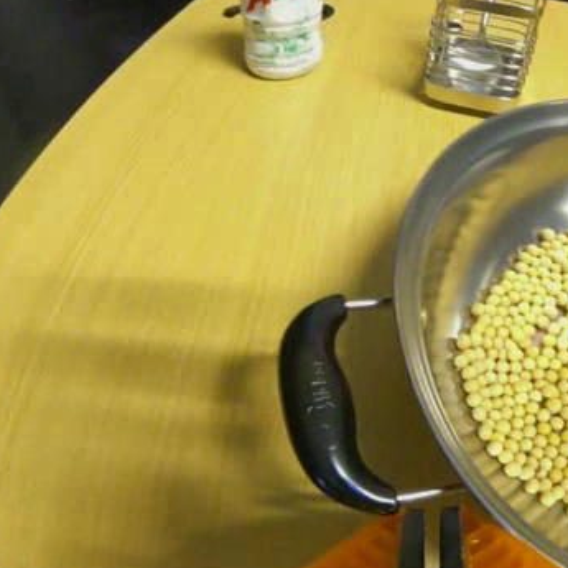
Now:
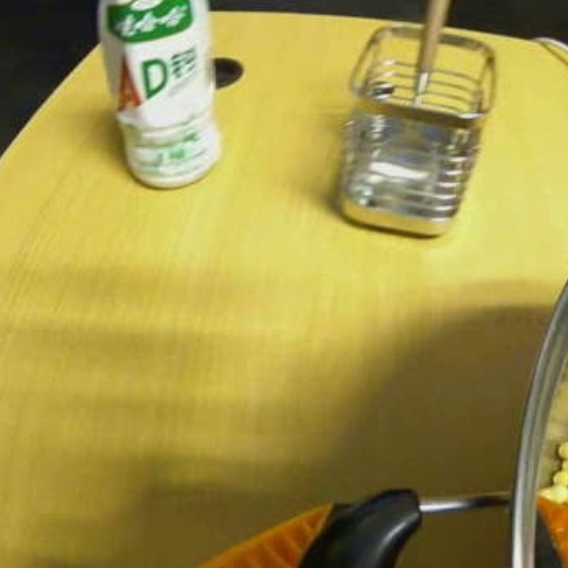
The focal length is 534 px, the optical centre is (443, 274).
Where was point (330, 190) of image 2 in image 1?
[413, 82]
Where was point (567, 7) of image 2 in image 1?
out of view
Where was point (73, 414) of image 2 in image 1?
[183, 220]
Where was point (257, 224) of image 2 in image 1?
[355, 103]
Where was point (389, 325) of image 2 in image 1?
hidden
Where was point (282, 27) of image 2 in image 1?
out of view
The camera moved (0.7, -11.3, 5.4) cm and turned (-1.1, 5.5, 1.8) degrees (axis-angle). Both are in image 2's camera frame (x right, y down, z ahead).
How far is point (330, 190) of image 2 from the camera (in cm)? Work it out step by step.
In image 1: (413, 82)
Lens distortion: too large to triangulate
Estimated depth: about 33.6 cm
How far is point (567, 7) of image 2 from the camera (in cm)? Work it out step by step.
In image 1: out of view, so can't triangulate
Estimated depth: about 59.3 cm
